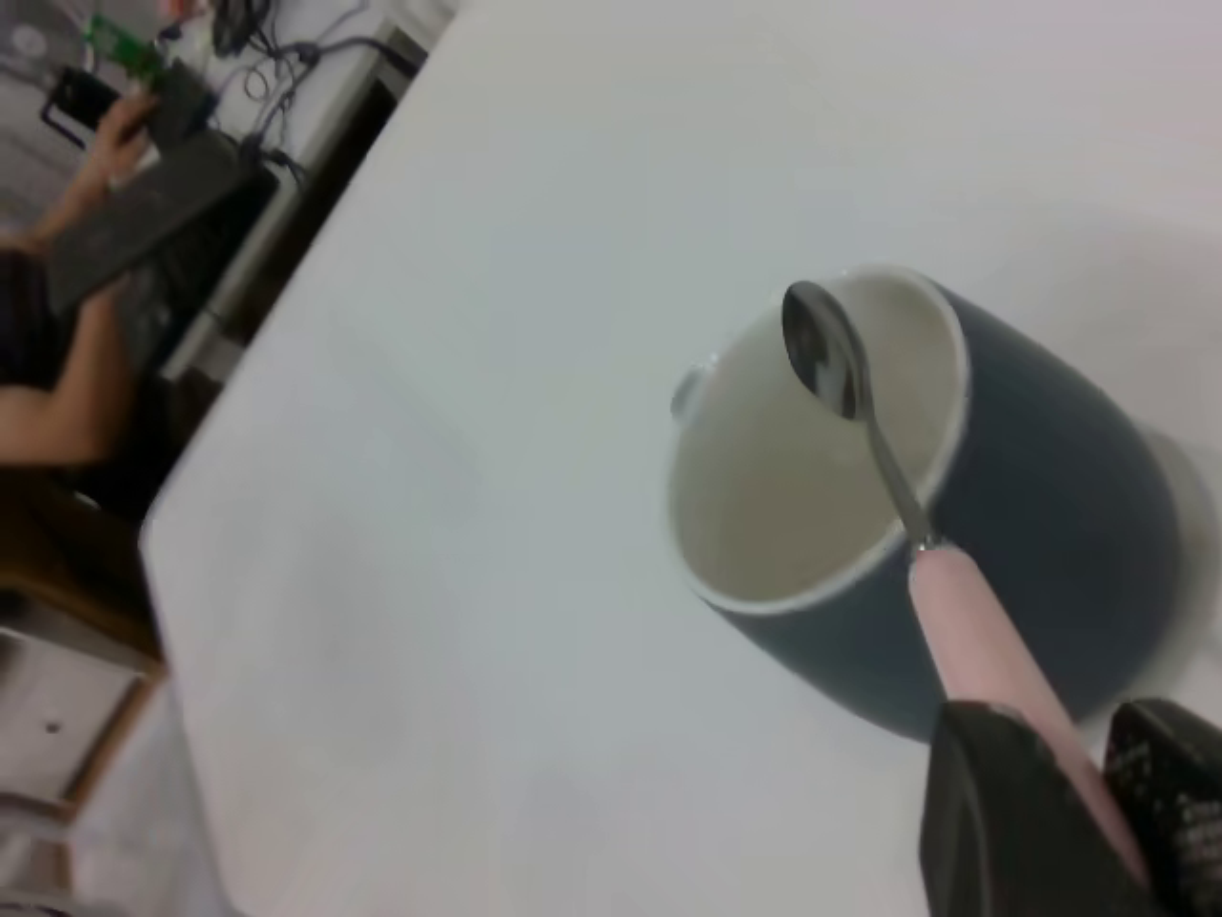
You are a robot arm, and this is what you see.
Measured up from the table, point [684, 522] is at 0.090 metres.
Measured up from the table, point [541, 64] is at 0.000 metres.
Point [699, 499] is 0.089 metres above the table.
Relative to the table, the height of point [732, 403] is 0.088 metres.
